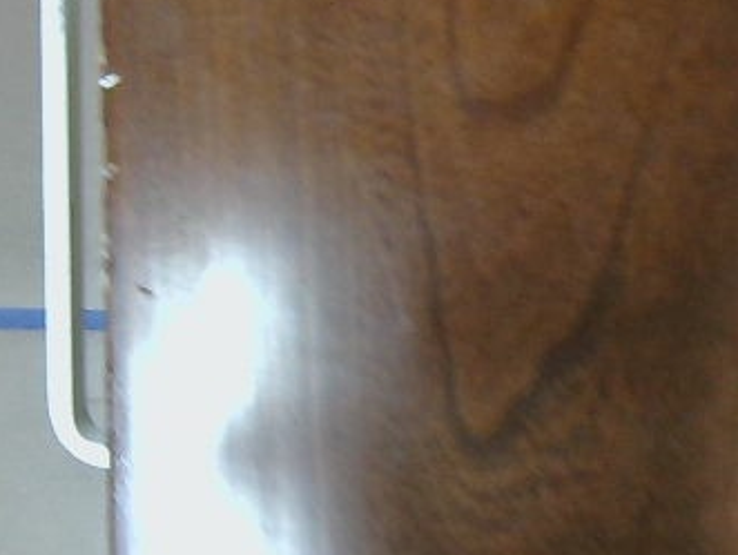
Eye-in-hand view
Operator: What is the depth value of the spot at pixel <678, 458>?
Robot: 10.7 in
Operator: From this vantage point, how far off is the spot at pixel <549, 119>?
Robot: 10.5 in
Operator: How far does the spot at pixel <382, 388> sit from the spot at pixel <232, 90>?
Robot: 3.4 in
